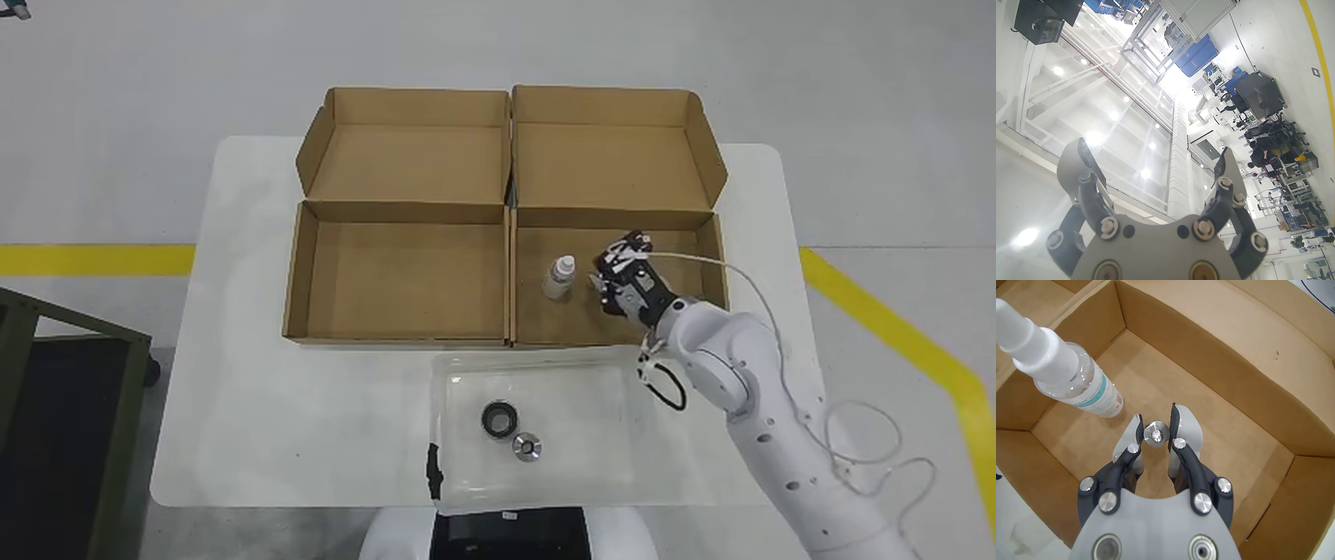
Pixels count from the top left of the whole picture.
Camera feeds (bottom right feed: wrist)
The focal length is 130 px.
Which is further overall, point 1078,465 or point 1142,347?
point 1142,347

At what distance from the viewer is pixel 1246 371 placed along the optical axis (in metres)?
0.120

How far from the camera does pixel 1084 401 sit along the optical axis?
0.096 m

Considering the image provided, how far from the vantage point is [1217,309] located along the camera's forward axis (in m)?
0.137

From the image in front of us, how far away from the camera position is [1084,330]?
0.468ft

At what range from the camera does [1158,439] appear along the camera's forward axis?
0.365 ft

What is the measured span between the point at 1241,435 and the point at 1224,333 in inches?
4.94

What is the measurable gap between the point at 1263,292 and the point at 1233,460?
0.289 meters

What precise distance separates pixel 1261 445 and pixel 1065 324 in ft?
0.887

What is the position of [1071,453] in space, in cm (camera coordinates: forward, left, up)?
(15.8, 11.2, -4.8)

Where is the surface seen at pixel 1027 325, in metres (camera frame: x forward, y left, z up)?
(0.047, 0.055, 0.038)

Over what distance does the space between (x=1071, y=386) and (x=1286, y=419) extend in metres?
0.203

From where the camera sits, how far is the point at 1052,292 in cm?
20.5

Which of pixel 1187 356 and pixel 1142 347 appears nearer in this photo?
pixel 1187 356

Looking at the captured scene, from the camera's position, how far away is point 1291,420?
0.125m

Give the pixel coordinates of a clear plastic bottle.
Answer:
(1076, 386)

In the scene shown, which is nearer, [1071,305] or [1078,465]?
[1071,305]

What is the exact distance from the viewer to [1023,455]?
0.124 m
